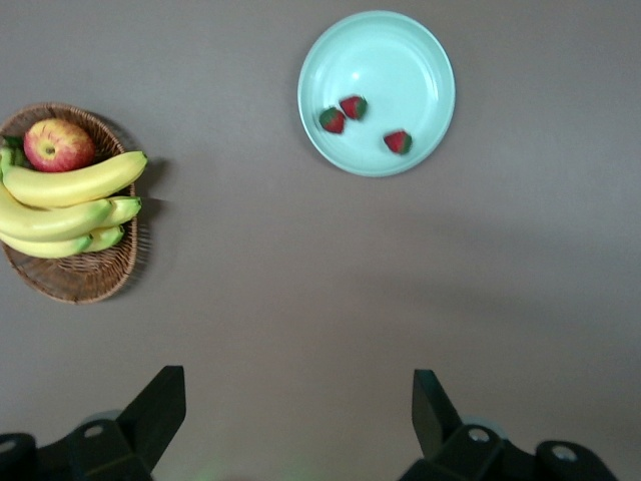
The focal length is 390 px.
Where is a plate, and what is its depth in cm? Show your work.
Pixel: (401, 60)
Endpoints: (297, 94), (455, 94)
Apparent size = 455 − 297 = 158 px
Actual size ≈ 20.1 cm
Depth = focal length × actual size / apparent size = 390 × 20.1 / 158 = 49.6 cm
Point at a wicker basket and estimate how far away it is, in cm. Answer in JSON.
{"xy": [81, 287], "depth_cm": 57.7}
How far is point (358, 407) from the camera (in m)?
0.62
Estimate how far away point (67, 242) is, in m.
0.50
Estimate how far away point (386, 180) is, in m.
0.54
